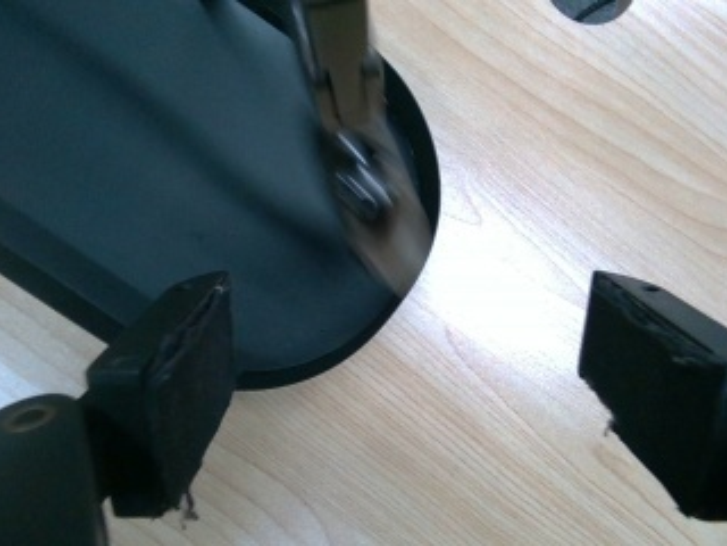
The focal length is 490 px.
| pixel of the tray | 166,171 |
